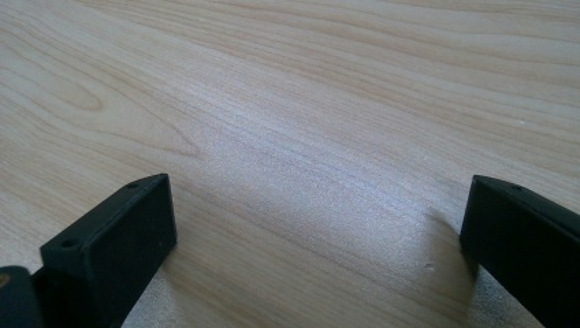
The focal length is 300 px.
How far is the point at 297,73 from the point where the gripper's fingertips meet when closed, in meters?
0.048

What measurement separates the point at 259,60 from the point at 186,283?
3.67 inches

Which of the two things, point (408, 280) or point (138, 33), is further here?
point (138, 33)

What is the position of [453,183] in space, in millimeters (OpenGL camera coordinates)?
(58, -7, -104)

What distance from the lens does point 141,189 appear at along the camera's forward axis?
0.072 meters

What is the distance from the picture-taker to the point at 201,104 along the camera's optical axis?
0.395ft

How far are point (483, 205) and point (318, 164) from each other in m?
0.052

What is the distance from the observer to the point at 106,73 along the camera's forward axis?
12.9 centimetres

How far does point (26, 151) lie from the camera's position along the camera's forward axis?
4.39 inches

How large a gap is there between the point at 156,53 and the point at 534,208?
0.476 ft

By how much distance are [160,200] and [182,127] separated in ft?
0.151

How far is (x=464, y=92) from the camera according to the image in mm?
122

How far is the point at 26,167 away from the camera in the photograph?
108 mm

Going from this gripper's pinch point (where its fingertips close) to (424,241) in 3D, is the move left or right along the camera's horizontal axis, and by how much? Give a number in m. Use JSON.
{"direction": "right", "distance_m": 0.035}

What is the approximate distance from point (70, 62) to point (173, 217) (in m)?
0.102

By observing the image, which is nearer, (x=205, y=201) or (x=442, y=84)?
(x=205, y=201)

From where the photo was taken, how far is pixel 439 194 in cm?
10.2

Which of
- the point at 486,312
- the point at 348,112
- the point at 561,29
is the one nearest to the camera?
the point at 486,312

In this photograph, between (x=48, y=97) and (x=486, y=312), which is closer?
(x=486, y=312)

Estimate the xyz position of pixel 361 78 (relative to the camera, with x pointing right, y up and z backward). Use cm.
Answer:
(3.1, 3.6, -12.6)

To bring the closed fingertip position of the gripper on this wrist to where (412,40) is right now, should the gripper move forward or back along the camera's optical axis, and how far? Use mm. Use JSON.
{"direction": "forward", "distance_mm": 24}

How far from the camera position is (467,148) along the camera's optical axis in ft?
0.362

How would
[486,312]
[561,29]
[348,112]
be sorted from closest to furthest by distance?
[486,312]
[348,112]
[561,29]

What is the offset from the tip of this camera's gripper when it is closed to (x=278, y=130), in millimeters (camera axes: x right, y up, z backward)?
(-13, 19, -2)

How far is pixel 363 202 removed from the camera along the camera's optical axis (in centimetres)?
10.1

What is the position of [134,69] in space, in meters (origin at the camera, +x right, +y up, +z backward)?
(-0.068, 0.042, -0.129)

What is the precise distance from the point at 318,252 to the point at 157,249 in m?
0.047
